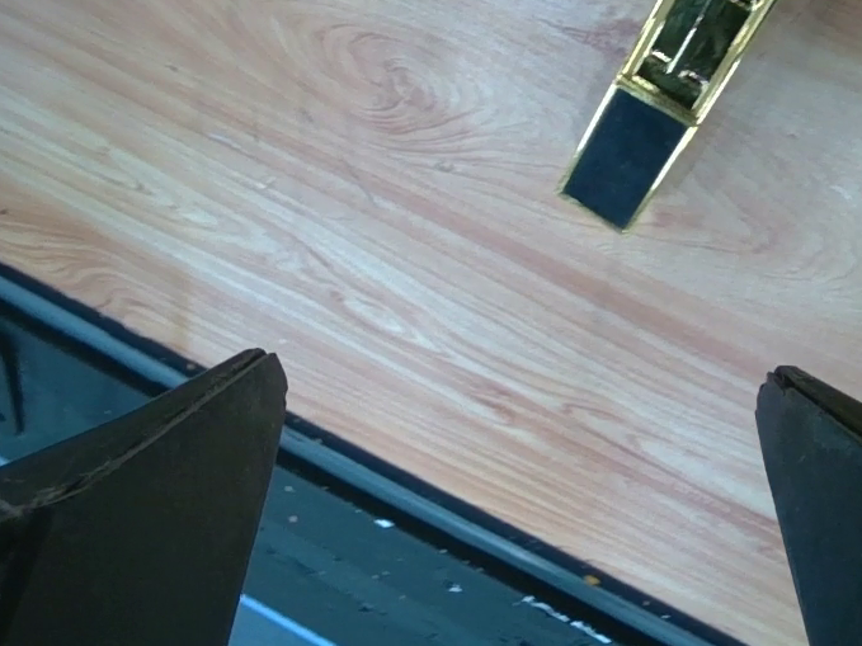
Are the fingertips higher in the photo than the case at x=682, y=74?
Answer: No.
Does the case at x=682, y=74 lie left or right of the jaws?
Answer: Right.
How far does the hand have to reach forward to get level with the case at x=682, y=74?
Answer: 7.2 centimetres.
